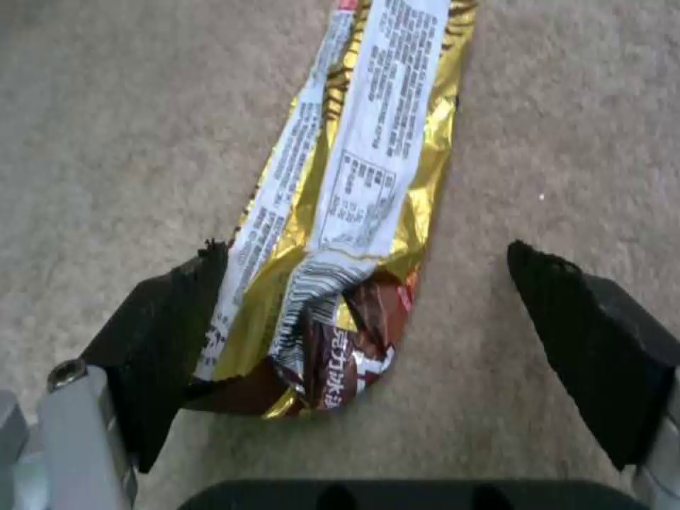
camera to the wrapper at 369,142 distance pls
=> The camera is 13.0cm from the wrapper at 369,142.
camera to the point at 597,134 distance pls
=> The camera is 13.3cm from the point at 597,134.
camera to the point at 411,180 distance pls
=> The camera is 12.5cm from the point at 411,180.
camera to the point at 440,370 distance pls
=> The camera is 11.1cm from the point at 440,370.
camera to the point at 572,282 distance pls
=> The camera is 9.2cm from the point at 572,282.
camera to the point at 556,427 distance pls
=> The camera is 10.3cm from the point at 556,427.
